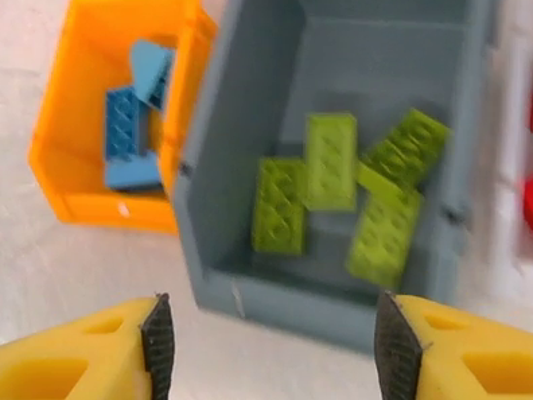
Q: How far would my fingertips travel in a straight line to get to the lime green lego near (330, 148) (metres)?
A: approx. 0.266 m
